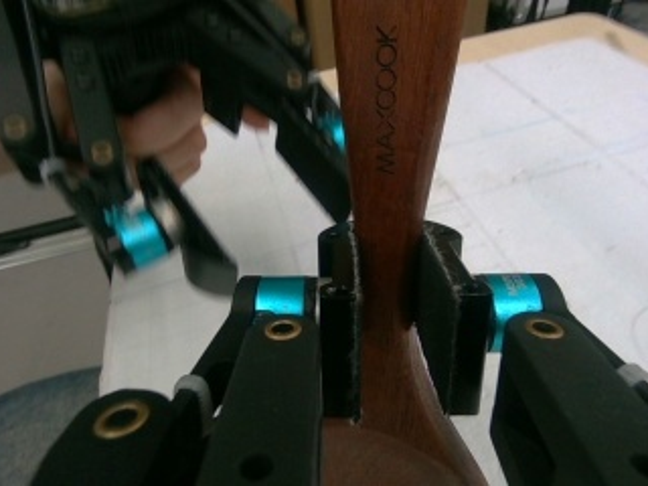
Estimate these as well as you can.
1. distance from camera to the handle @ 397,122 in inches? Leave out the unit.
3.0
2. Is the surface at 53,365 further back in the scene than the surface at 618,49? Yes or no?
Yes
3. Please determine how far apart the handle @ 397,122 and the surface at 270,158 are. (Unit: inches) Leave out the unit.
12.5
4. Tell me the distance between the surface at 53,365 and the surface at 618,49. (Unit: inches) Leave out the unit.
49.1
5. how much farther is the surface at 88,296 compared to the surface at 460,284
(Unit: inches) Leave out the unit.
45.0
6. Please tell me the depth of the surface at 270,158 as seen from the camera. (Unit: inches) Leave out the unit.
15.1
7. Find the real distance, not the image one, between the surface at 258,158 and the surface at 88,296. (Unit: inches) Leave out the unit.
40.9
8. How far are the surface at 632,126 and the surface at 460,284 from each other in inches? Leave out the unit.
14.8
